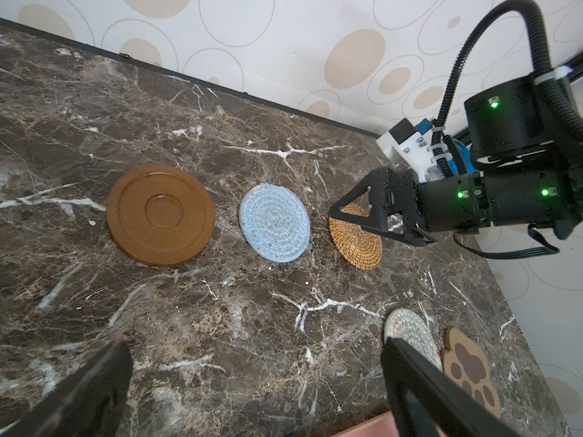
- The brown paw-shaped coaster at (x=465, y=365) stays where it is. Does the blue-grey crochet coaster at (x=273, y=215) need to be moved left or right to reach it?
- right
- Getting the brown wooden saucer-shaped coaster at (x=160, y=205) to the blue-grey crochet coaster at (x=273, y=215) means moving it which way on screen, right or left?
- right
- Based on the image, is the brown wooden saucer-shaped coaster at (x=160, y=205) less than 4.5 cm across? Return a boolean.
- false
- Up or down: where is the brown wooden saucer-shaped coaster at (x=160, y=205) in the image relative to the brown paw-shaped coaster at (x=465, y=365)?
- up
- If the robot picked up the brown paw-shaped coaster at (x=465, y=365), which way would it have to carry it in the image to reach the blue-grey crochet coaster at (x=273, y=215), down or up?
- up
